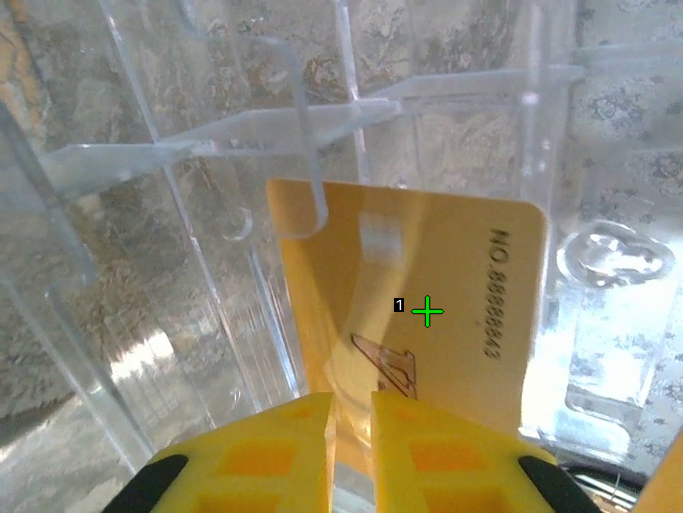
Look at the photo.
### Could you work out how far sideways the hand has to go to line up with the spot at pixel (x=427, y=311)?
right: 0.5 inches

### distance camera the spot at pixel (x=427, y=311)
3.0 inches

